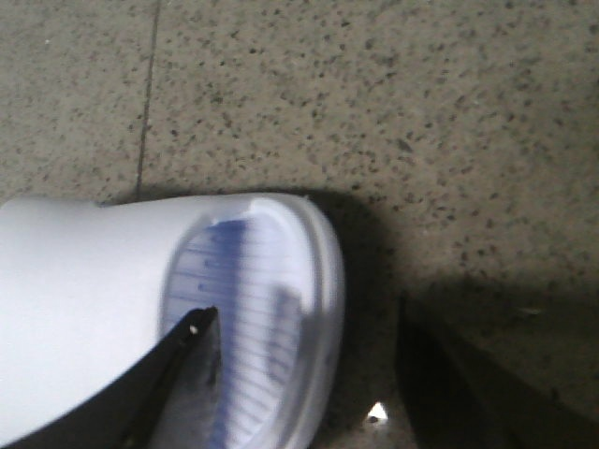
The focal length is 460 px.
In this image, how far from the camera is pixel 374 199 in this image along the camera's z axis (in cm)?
15.2

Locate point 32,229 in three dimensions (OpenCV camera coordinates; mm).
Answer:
(-87, 5, 153)

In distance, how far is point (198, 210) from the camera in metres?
0.140

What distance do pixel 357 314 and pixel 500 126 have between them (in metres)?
0.072

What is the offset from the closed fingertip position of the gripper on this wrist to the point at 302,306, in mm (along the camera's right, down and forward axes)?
(-1, -7, 7)

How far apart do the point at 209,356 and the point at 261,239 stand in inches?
1.76

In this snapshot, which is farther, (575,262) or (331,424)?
(331,424)

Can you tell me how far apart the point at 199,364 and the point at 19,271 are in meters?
0.087

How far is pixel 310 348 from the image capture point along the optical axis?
0.120m

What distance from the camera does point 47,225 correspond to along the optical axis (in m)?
0.153

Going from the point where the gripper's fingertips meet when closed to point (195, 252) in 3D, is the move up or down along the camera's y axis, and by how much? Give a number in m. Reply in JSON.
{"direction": "up", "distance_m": 0.020}

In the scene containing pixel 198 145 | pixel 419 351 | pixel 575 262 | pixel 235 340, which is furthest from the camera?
pixel 198 145

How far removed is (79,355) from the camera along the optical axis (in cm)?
14.1

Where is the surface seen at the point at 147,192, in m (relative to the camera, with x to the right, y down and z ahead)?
(-0.068, -0.010, 0.211)

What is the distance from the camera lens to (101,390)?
0.078 meters

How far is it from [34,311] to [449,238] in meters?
0.131

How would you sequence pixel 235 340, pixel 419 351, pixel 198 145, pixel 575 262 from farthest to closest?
1. pixel 198 145
2. pixel 235 340
3. pixel 575 262
4. pixel 419 351

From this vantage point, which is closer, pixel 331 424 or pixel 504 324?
pixel 504 324

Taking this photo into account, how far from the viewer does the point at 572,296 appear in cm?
12.0

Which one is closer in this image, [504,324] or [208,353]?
[208,353]

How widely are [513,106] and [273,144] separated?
8.4 cm

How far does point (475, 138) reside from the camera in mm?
139

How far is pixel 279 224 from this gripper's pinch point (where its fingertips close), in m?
0.035

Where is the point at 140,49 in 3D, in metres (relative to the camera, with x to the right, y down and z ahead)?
(-0.078, -0.082, 0.231)

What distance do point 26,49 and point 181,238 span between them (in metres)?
0.234

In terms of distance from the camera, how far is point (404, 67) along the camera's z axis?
155 mm

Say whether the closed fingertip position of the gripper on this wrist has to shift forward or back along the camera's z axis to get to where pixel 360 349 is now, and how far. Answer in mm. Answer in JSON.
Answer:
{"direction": "forward", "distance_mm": 30}
